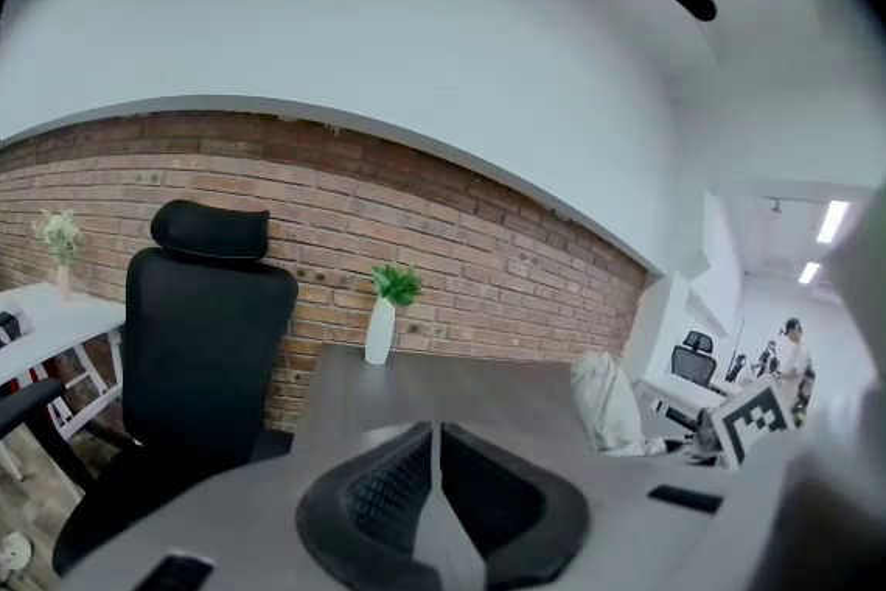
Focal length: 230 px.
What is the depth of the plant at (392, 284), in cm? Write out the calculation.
True size ~ 12.5 cm
Edges: (374, 282), (419, 289)
Size in the image = sqrt((419 - 374)**2 + (289 - 282)**2) = 46 px
Distance = focal length * true size / size in the image = 230 * 12.5 / 46 = 62.5 cm
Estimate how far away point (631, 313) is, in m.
1.29
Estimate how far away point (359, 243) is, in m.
0.72
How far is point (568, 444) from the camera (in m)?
0.46
